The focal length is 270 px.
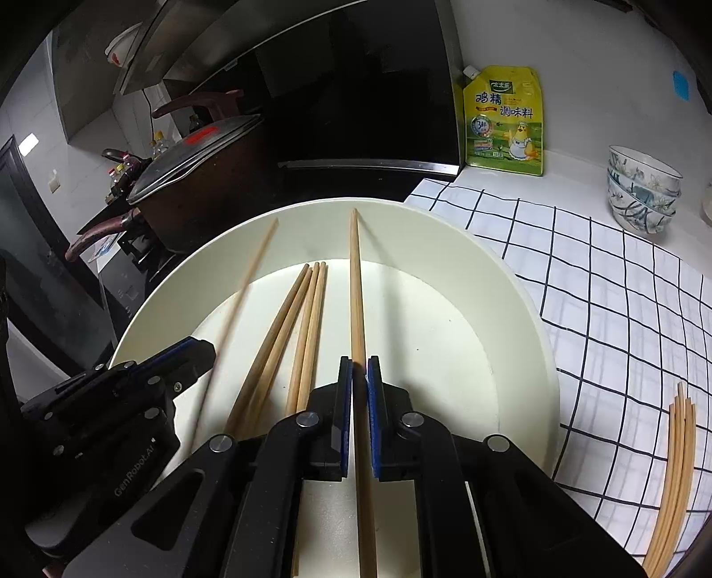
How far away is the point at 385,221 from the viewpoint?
0.194m

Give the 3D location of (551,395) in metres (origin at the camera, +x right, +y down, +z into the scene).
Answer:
(0.073, 0.035, 0.080)

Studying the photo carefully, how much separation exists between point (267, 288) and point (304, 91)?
39.0 centimetres

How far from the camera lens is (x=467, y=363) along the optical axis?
0.512 feet

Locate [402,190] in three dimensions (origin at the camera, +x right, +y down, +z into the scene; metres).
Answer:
(0.063, -0.160, 0.360)

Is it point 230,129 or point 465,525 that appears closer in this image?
point 465,525

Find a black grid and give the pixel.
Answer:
[600,285]

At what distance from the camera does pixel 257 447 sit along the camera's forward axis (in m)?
0.070

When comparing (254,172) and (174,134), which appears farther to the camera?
(174,134)

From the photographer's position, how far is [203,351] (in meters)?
0.135

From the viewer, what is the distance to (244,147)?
22.7 cm

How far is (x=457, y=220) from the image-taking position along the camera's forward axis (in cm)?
27.5

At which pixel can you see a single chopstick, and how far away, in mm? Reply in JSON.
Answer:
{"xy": [356, 275], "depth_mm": 167}

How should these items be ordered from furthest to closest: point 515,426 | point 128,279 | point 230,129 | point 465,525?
point 128,279 > point 230,129 > point 515,426 > point 465,525

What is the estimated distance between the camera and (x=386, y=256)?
21.5 cm

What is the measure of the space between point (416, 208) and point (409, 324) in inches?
3.11

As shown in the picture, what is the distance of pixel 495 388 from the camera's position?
0.459 ft

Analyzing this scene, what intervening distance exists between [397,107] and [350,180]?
14.5cm

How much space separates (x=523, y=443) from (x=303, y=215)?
0.218 m
